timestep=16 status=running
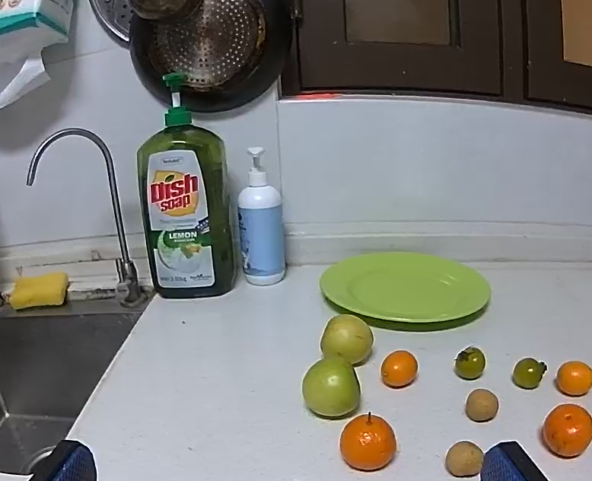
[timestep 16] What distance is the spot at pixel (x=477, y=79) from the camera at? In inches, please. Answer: 27.9
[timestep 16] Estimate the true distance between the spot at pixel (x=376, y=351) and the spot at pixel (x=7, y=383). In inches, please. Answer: 24.3
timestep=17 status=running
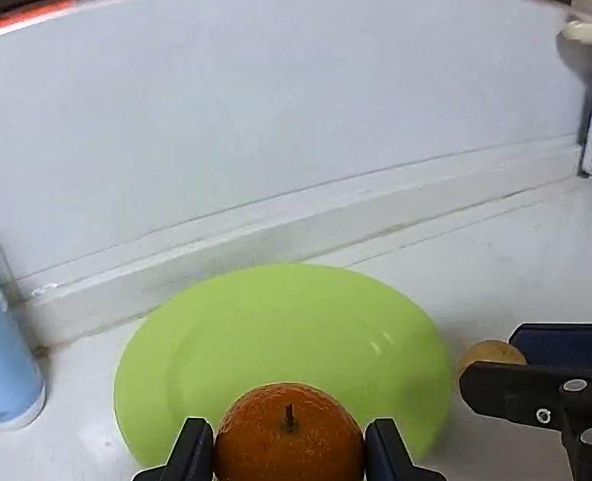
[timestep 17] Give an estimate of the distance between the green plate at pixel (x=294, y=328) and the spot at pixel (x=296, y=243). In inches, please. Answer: 4.0
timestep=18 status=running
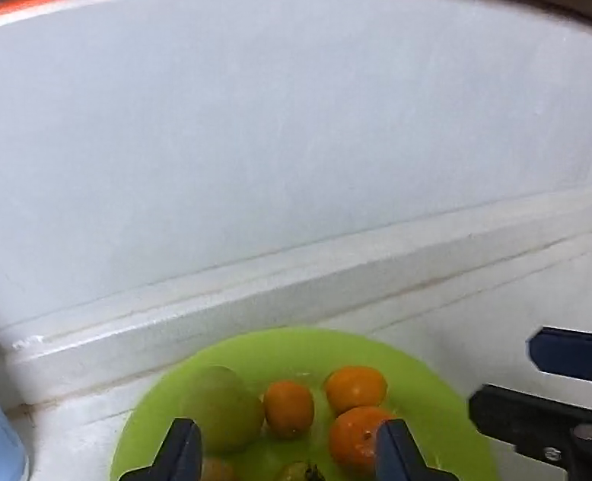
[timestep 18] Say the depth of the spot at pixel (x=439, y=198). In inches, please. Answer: 15.2
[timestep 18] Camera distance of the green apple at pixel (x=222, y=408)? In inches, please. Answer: 9.3
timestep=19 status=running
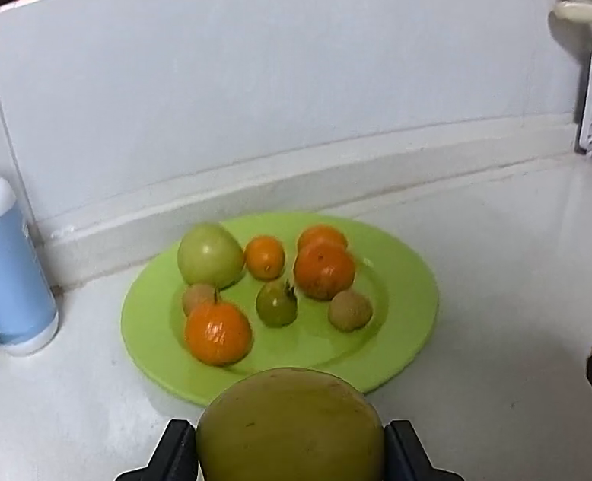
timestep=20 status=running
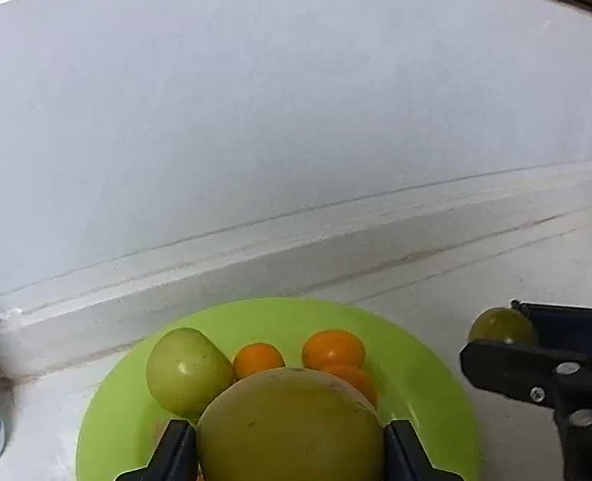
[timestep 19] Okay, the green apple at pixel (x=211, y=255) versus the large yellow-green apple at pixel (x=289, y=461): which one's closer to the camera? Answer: large yellow-green apple
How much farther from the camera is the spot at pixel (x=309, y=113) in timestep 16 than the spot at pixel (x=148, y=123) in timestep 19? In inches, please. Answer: 11.5
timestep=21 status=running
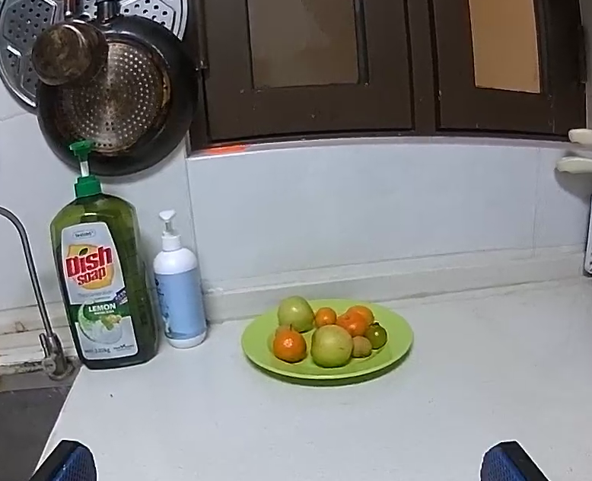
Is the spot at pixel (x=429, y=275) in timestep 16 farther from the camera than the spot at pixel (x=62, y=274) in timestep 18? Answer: Yep
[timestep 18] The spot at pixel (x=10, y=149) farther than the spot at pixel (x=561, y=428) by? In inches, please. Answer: 4.1
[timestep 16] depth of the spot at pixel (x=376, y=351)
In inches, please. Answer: 18.4
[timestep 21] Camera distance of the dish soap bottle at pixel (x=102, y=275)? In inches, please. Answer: 21.2
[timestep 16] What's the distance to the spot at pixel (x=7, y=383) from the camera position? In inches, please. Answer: 25.8
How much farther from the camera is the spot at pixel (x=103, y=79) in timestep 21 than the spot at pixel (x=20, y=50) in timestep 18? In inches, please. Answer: 14.3
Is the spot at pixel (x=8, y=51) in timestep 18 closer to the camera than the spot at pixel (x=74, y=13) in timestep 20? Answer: Yep
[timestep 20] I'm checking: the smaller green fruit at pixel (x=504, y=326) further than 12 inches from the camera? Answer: Nope
